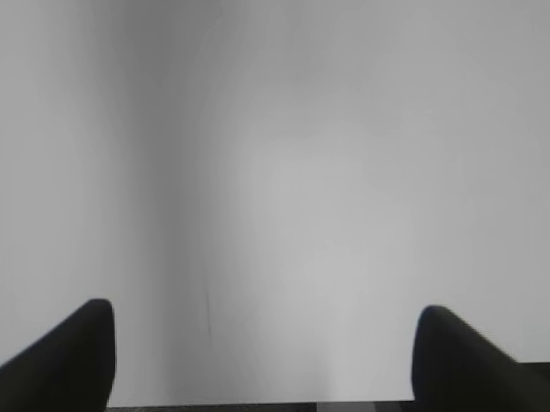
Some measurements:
(1) Which is more close to camera, point [189, 197] or point [474, 358]?
Solution: point [474, 358]
(2) What's the z-distance of point [175, 390] from the camera?
Solution: 0.329m
(3) How long would a straight line from point [175, 390] to point [465, 43] be?
Solution: 0.273m
(4) how far is it point [197, 176] to point [474, 358]
Solution: 0.225m
(5) Let me check the distance from point [313, 310] to point [196, 127].
Solution: 0.133m
(6) Work out how far point [196, 127] is from the camera's viewpoint.
Solution: 0.294m
